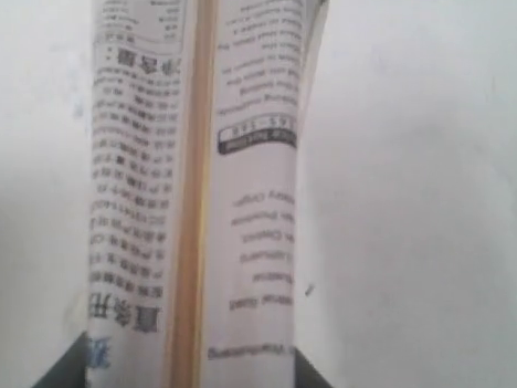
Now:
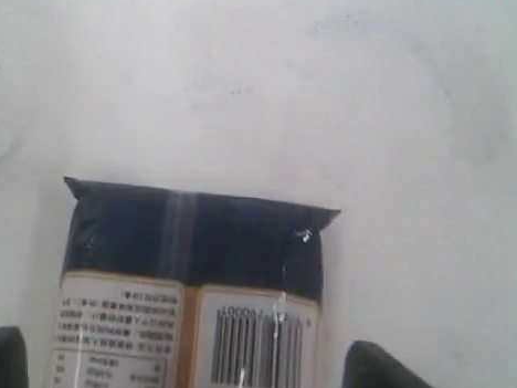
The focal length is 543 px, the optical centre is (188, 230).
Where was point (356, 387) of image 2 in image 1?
on the gripper
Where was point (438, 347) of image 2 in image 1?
out of view
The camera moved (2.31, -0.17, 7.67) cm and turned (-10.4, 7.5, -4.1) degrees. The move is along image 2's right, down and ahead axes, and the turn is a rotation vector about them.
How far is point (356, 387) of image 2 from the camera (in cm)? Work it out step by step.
Match in image 1: it moves with the camera, so can't triangulate
Estimated depth ≈ 10.2 cm
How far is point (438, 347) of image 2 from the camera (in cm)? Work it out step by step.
Match in image 1: out of view, so can't triangulate
Estimated depth ≈ 20.2 cm
